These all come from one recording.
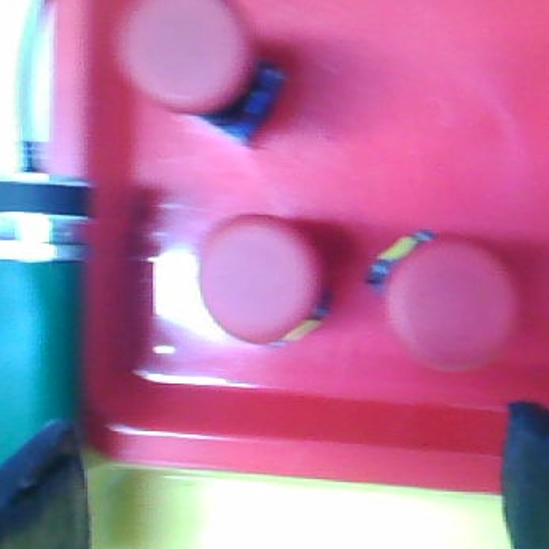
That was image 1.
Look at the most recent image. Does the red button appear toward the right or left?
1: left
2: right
1
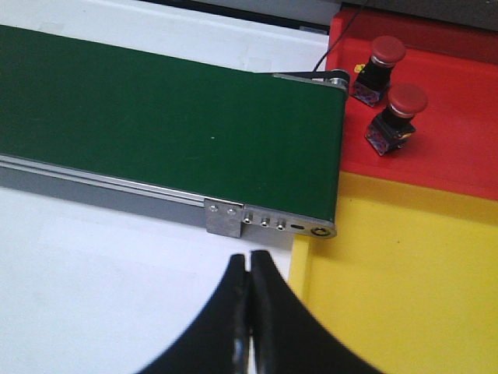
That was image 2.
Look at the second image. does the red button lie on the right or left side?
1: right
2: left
1
